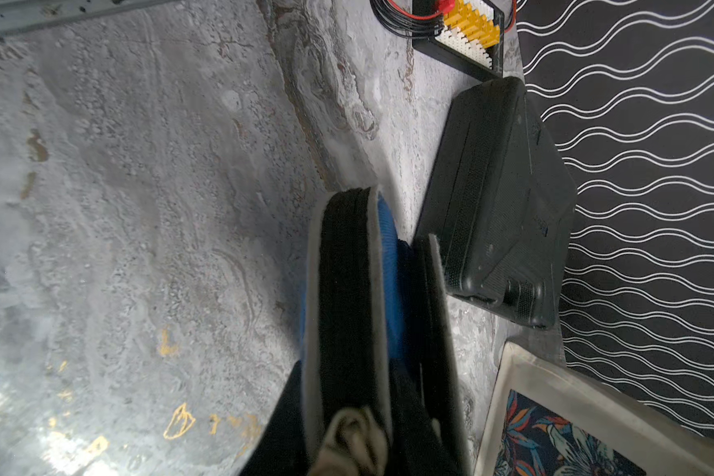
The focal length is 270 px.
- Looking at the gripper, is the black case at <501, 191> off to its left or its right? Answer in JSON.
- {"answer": "right"}
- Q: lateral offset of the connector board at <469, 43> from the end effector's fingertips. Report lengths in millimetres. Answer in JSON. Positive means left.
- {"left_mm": -119}
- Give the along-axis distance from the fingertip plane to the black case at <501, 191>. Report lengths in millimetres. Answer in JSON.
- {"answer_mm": 158}
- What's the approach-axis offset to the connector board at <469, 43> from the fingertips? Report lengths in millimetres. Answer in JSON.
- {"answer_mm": 267}
